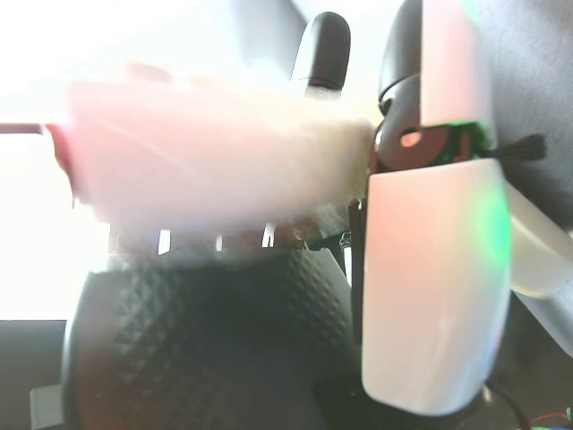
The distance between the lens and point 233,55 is 48.9 cm.
